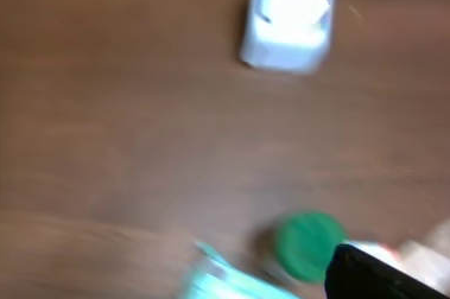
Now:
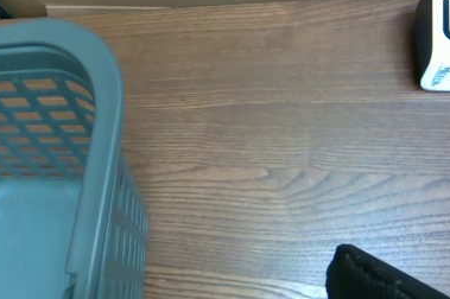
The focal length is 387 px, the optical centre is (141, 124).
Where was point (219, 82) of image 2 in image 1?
[76, 42]
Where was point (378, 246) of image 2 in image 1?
[191, 192]
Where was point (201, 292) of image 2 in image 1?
[34, 233]
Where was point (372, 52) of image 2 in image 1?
[212, 28]
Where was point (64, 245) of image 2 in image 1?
out of view
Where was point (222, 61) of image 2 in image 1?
[82, 22]
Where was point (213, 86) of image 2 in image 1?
[70, 45]
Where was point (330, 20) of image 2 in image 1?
out of view
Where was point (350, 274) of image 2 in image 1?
on the gripper
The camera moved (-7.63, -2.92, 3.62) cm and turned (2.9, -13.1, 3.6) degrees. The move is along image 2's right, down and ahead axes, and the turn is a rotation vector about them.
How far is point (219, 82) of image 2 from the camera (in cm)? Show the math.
Match in image 1: (76, 42)
Lens distortion: small
Corrected for the turn = (76, 42) rotated by (-2.9, 13.1, -3.6) degrees = (161, 65)
Parallax in x = 161 - 219 = -58 px
Pixels from centre = 161 - 141 = 20 px
Depth = (focal length × move right - pixels from centre × move ahead) / parallax = (387 × (-7.63) - 20 × 3.62) / (-58) = (-2952.81 - 72.4) / (-58) = -3025.21 / (-58) = 52.2 cm
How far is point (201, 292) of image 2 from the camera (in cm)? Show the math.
Match in image 1: (34, 233)
Lens distortion: small
Corrected for the turn = (34, 233) rotated by (-2.9, 13.1, -3.6) degrees = (132, 254)
Parallax in x = 132 - 201 = -69 px
Pixels from centre = 132 - 141 = -9 px
Depth = (focal length × move right - pixels from centre × move ahead) / parallax = (387 × (-7.63) - (-9) × 3.62) / (-69) = (-2952.81 - (-32.58)) / (-69) = -2920.23 / (-69) = 42.3 cm
